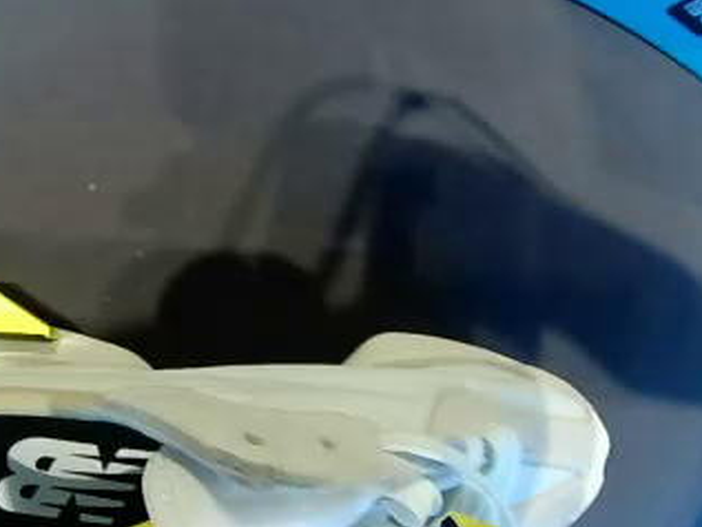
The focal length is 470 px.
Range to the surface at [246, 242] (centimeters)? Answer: ~19.1 centimeters
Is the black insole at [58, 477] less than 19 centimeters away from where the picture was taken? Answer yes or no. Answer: Yes
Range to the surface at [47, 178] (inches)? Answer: ~6.6 inches
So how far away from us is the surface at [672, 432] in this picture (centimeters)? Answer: ~26.8 centimeters
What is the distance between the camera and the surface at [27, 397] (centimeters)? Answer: ~8.7 centimeters
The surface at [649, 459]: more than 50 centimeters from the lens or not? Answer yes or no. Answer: No
